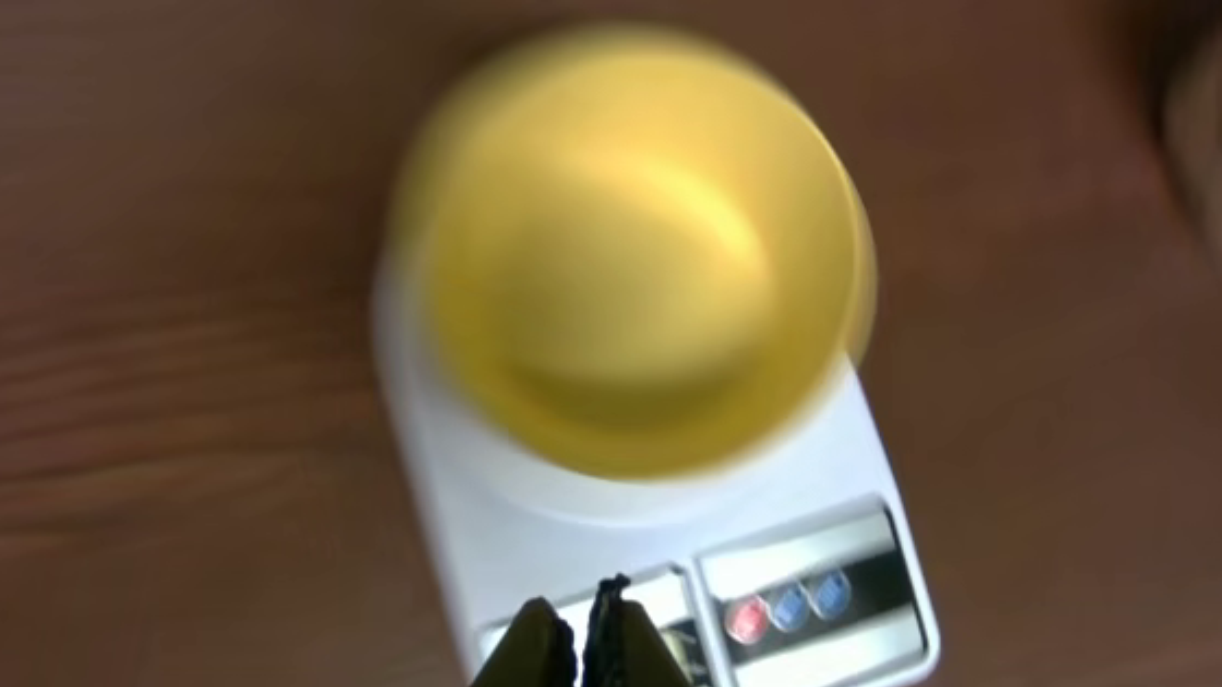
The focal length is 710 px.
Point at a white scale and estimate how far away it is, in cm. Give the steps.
Position in the image: (764, 555)
Opposite edges: (408, 470), (922, 581)
Size in pixels = √((922 - 408)² + (581 - 470)²) = 526 px
Physical size ≈ 17.6 cm
Depth = focal length · physical size / size in pixels = 710 · 17.6 / 526 = 23.8 cm
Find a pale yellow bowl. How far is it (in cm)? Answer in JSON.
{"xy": [633, 230], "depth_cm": 22.5}
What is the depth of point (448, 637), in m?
0.243
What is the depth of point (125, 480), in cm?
24.5
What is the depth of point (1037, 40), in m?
0.298
